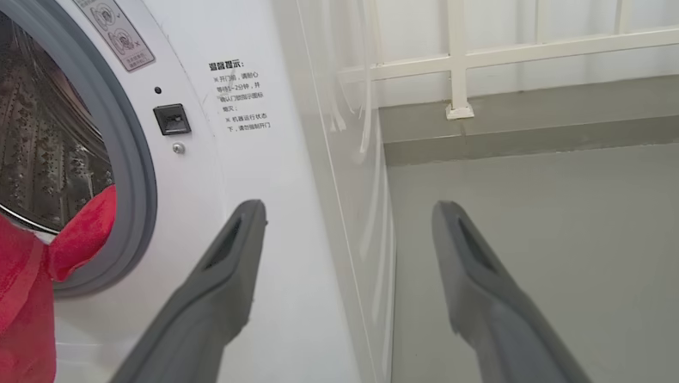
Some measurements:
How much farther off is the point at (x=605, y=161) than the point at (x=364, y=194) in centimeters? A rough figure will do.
about 52 centimetres

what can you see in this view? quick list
A white front-load washing machine, red fabric, a white railing, a grey floor with a raised ledge, and two grey gripper fingers.

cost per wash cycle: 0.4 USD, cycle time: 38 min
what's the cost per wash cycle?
0.4 USD

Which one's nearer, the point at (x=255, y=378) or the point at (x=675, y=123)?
the point at (x=255, y=378)

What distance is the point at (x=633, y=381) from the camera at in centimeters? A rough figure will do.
about 55 centimetres

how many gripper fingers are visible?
There are two gripper fingers visible.

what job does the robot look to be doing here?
Loading or unloading laundry

